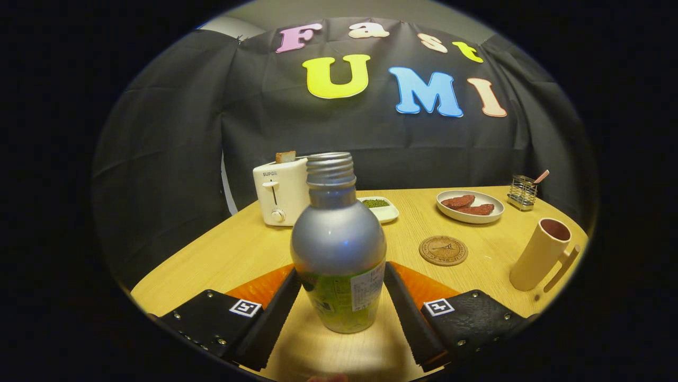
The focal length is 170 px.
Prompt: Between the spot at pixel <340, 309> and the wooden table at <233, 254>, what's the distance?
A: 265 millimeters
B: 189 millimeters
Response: A

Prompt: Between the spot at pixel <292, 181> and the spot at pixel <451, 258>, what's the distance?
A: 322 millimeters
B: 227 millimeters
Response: A

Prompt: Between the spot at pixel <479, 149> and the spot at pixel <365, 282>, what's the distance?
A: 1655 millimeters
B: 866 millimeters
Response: B

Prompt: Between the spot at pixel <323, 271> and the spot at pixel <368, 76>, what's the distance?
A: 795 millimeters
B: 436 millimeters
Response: A

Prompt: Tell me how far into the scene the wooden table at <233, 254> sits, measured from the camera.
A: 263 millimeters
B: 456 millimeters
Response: A

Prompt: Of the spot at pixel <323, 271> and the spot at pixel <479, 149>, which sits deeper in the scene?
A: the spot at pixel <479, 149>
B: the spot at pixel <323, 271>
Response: A

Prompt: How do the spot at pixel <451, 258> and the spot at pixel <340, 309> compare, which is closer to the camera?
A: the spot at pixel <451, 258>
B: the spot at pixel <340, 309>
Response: B

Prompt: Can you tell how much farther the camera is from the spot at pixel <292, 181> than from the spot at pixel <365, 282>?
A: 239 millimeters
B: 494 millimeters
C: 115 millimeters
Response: A

